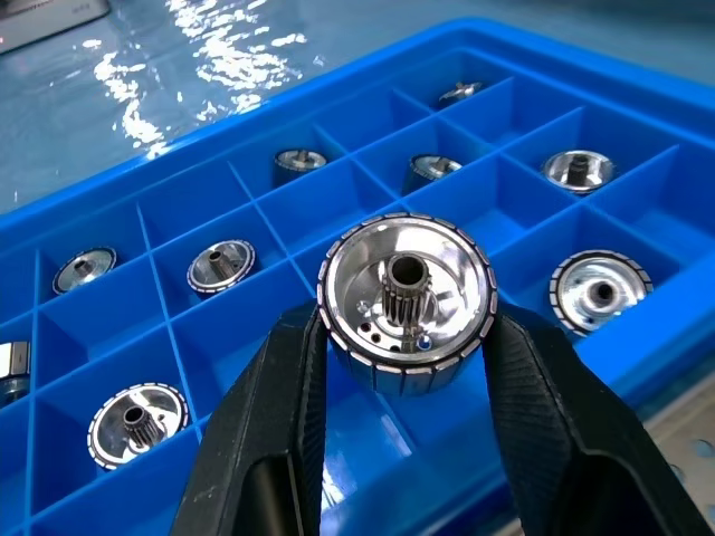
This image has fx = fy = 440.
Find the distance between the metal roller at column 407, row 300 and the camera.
8.8 centimeters
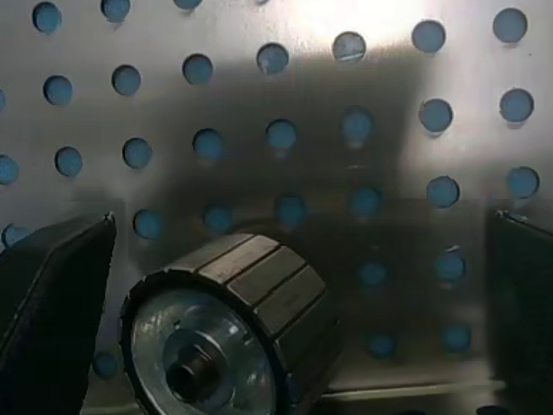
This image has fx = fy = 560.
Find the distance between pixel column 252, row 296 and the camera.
8.9 centimeters
